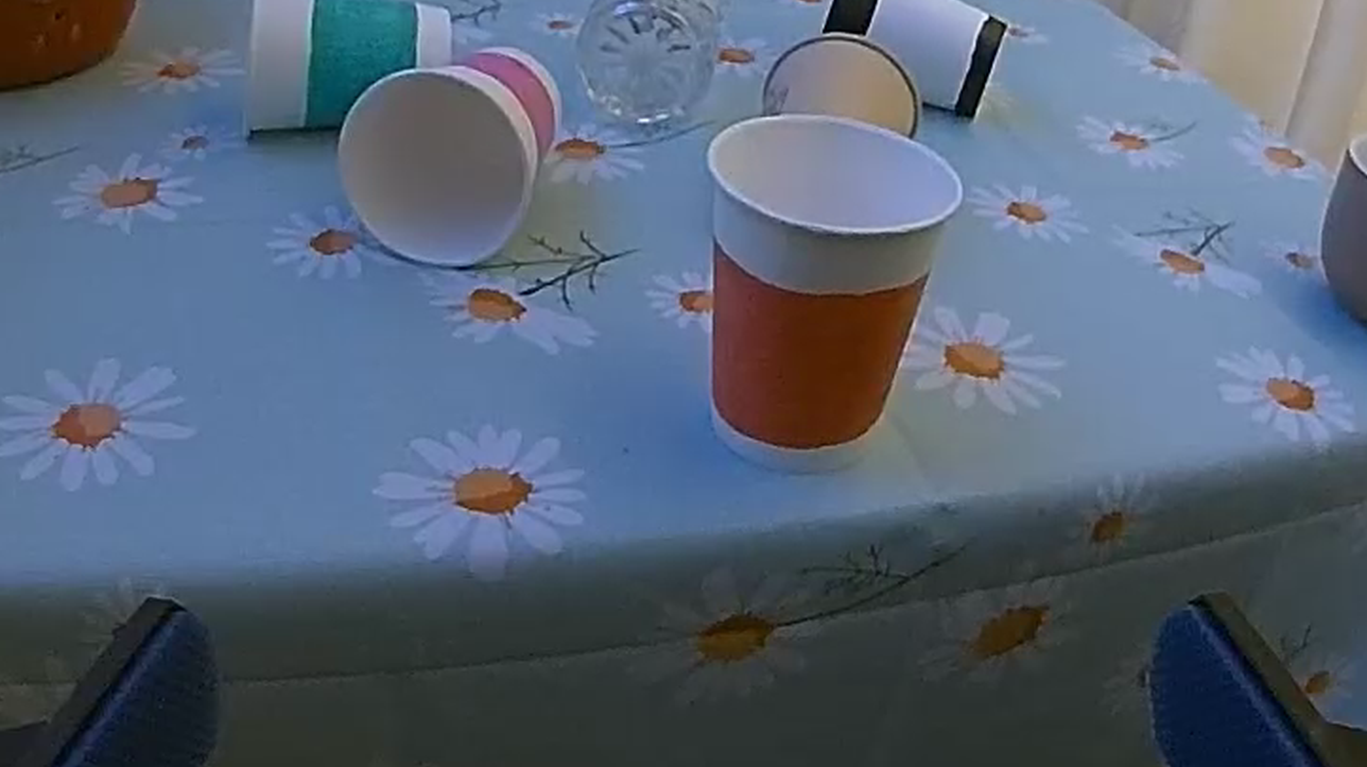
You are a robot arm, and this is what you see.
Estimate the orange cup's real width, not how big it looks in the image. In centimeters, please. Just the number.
5.7
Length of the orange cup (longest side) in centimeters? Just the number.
10.6
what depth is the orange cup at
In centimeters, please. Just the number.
33.0
